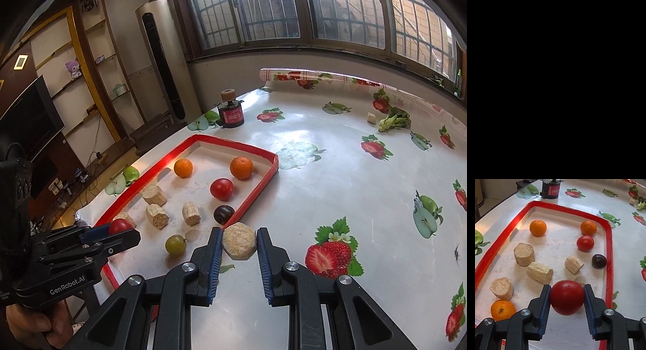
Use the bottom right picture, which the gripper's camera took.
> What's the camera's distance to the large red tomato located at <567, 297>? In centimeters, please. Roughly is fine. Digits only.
10
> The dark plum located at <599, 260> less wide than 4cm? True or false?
true
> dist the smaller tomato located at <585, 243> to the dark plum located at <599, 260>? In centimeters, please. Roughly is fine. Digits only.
4
